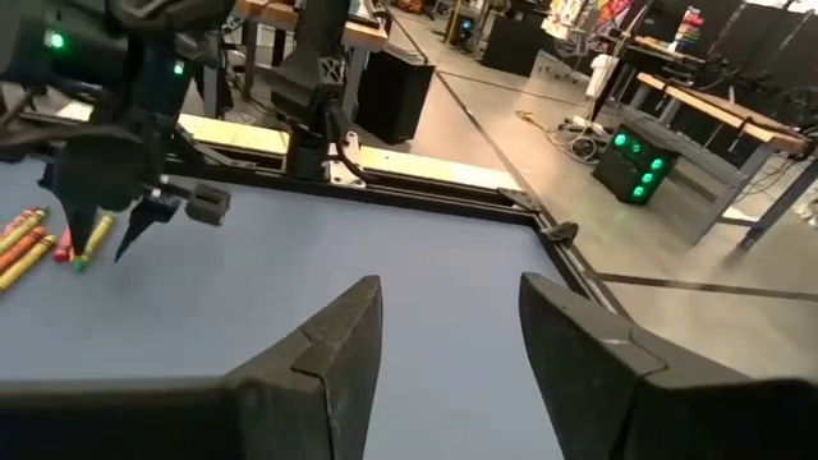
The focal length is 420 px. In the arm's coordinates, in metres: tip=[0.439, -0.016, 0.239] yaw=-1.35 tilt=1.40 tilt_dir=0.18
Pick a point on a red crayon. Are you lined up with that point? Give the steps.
Red crayon: pixel (64, 249)
Going straight down, the gripper lands: below the image
Offset right in the image ≈ -0.278 m
Offset up in the image ≈ 0.227 m
Image right, in the arm's axes = (cos(yaw), sin(yaw)) = (cos(-1.35), sin(-1.35)) = (0.219, -0.976)
Image up, in the arm's axes = (-sin(yaw), cos(yaw)) = (0.976, 0.219)
Move = offset right * image right + offset up * image up = -0.278 * (0.219, -0.976) + 0.227 * (0.976, 0.219) = (0.161, 0.321) m
Target = tip + move = (0.439, -0.016) + (0.161, 0.321) = (0.600, 0.305) m
Length of the move = sqrt(0.161^2 + 0.321^2) = 0.359 m
Lined up (within 0.02 m)? 0.359 >= 0.02, so no
